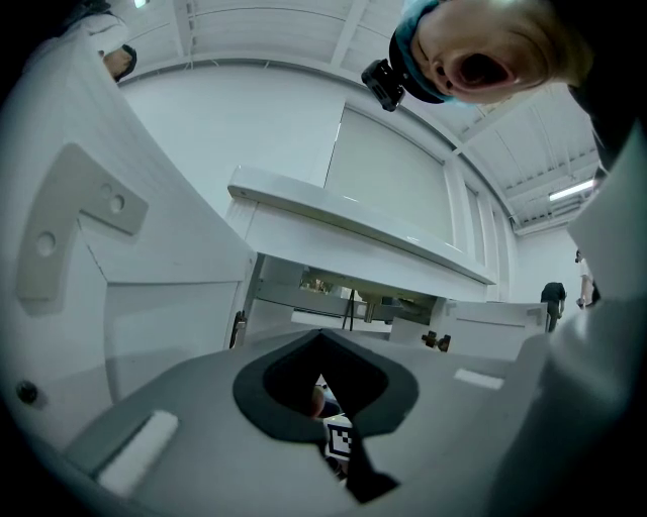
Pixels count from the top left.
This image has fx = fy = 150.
What is the depth separation between pixel (413, 277) and pixel (409, 142), the farther of the two? A rough figure will do. Reply in plain English.
Close to 1130 mm.
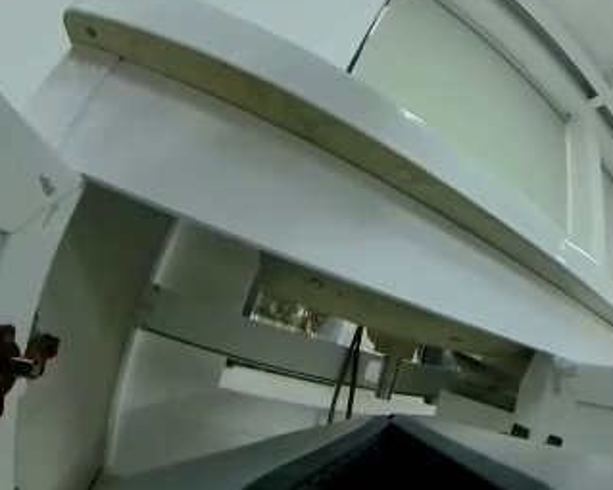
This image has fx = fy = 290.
What is the depth separation between pixel (485, 143) and pixel (569, 79), the farther of the two? A rough figure will do. Reply in plain English.
Close to 196 mm.
